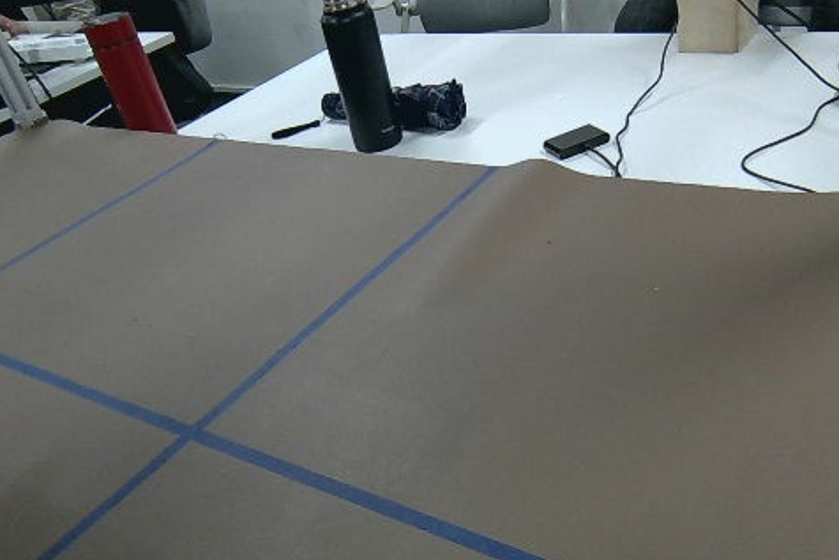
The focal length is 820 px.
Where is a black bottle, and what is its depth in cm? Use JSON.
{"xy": [348, 27], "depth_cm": 104.4}
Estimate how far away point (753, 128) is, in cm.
99.3
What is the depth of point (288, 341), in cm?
61.4
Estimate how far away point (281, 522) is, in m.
0.47
